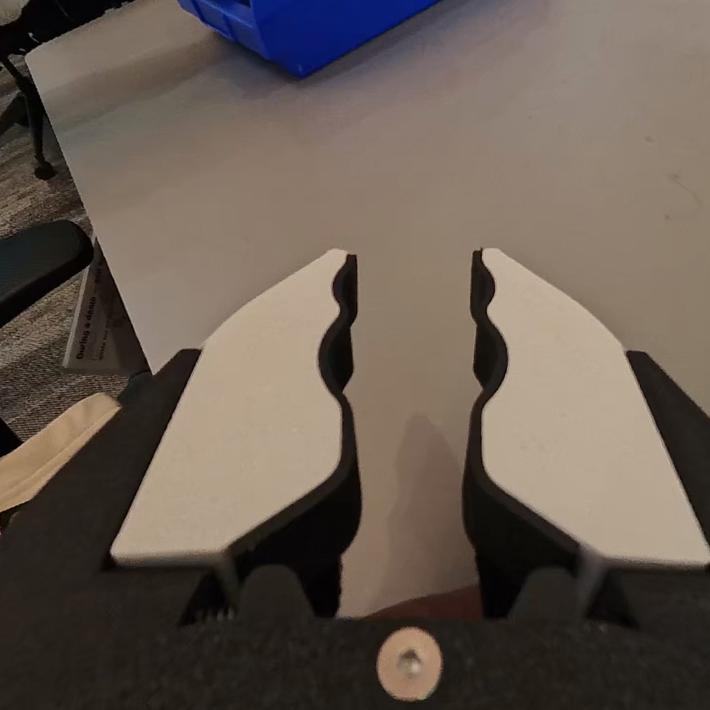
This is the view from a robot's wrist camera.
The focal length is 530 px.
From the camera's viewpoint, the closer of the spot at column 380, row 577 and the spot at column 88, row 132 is the spot at column 380, row 577.
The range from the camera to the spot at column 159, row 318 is 28.6 centimeters.
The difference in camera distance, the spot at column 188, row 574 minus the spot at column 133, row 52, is -46.3 centimeters.
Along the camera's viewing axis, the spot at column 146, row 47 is 52.8 centimeters out.
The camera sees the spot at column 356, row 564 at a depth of 18.4 centimeters.
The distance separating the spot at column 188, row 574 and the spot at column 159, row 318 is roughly 23.7 centimeters.
